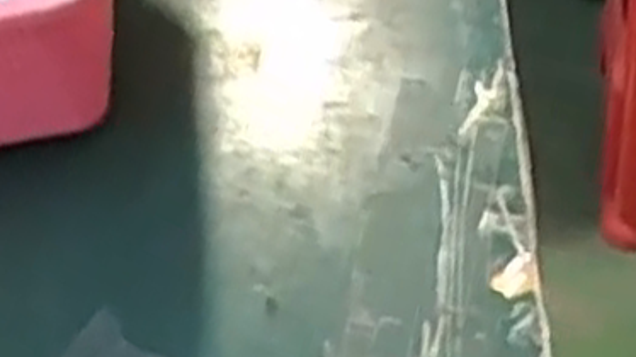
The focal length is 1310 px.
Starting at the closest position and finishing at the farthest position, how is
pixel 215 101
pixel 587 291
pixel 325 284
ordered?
pixel 325 284, pixel 215 101, pixel 587 291

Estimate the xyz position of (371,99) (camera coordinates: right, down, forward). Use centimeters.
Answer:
(2.0, -3.0, 49.2)

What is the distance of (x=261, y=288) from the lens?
0.425 metres

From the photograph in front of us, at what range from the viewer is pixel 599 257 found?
1430 millimetres

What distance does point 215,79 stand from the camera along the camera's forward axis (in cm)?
52.1

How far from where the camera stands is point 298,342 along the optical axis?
409 millimetres

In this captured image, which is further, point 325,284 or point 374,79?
point 374,79

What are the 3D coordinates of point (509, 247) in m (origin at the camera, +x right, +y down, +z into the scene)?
(0.063, 0.023, 0.428)

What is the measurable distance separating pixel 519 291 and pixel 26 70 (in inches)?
7.30

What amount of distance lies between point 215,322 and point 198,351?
1.1 cm

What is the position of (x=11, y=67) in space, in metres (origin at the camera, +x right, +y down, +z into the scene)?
(-0.105, -0.038, 0.455)

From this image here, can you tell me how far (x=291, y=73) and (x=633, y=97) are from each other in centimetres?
99.9

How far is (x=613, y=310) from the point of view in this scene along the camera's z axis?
1.303 metres

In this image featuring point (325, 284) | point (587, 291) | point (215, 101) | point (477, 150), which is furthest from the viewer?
point (587, 291)

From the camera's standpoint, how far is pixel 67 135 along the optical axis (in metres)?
0.494

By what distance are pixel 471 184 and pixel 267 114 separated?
3.40 inches

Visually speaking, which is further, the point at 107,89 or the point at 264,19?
the point at 264,19

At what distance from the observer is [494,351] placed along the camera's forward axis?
39.9 centimetres

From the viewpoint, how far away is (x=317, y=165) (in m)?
0.464

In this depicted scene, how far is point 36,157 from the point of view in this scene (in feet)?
1.653

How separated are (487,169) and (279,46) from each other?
109mm

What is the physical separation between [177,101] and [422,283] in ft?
0.474

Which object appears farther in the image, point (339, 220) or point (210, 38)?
point (210, 38)
